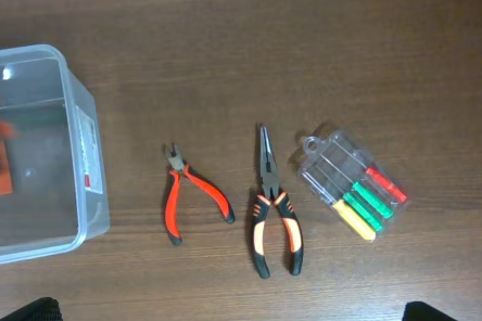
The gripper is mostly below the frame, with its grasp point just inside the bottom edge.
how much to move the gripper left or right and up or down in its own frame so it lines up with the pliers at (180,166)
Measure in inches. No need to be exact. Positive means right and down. -2, 3
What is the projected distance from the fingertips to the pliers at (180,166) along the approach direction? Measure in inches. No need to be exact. 12
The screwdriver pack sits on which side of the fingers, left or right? right
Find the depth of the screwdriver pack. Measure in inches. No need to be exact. 16
